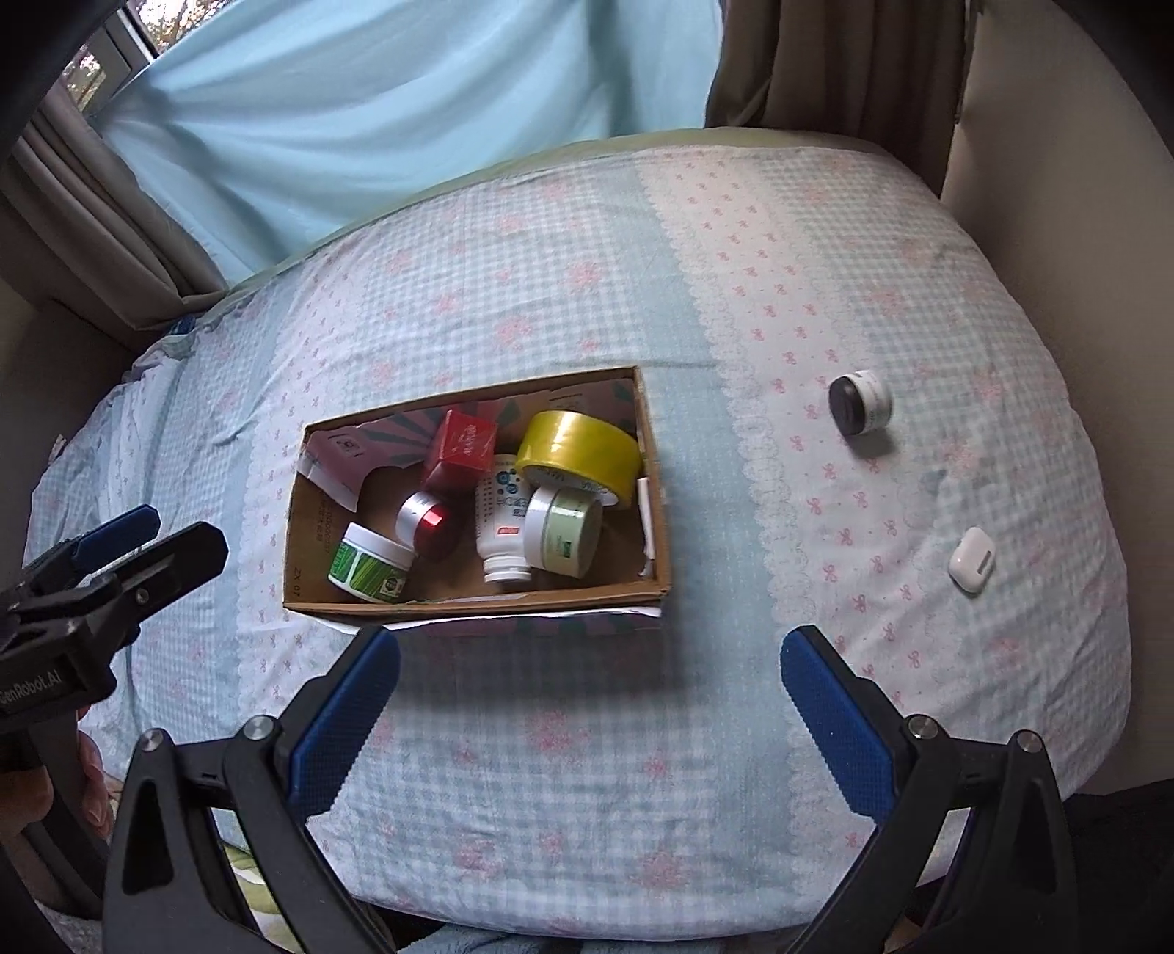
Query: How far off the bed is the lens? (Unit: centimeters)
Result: 35.9
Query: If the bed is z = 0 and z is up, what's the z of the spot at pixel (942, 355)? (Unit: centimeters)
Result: 0.0
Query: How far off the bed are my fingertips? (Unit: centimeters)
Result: 22.7
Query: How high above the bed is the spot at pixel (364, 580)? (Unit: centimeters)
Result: 6.0
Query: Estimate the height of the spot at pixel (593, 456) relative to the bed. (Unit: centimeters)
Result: 7.9
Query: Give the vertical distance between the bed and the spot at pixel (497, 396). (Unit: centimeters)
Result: 8.2
